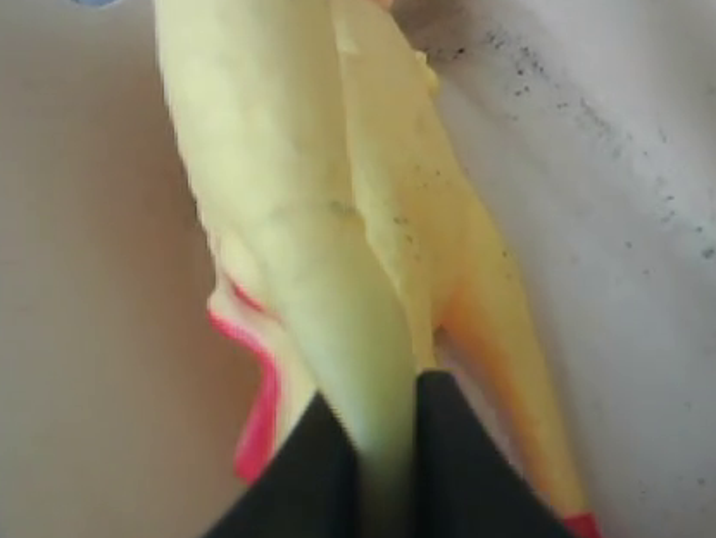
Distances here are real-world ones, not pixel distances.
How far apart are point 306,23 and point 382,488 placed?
0.056 m

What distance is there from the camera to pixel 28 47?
24.7cm

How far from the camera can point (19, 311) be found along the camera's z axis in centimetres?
19.9

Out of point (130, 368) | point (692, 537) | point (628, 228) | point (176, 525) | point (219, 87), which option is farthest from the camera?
point (628, 228)

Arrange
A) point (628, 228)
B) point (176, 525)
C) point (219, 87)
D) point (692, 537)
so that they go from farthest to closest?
point (628, 228)
point (692, 537)
point (176, 525)
point (219, 87)

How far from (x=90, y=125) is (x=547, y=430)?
0.168 metres

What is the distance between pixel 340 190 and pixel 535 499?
1.66 inches

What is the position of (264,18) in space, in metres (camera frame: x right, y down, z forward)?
(-0.011, -0.030, 0.101)

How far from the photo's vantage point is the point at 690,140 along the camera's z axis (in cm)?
24.6

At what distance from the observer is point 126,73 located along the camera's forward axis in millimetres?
276

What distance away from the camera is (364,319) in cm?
10.2

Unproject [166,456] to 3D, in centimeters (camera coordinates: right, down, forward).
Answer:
(-4.4, 4.3, 20.3)

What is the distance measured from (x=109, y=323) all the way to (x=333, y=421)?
0.137 meters

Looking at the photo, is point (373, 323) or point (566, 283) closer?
point (373, 323)

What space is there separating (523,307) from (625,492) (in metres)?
0.059

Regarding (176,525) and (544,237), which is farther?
(544,237)

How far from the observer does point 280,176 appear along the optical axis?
102mm

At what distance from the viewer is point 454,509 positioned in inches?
3.25

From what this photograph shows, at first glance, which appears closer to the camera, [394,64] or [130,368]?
[130,368]

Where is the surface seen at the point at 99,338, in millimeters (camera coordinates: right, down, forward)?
(-64, 17, 215)

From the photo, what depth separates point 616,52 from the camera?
0.805 ft

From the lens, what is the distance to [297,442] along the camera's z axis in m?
0.096

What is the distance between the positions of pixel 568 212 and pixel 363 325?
19.6 centimetres
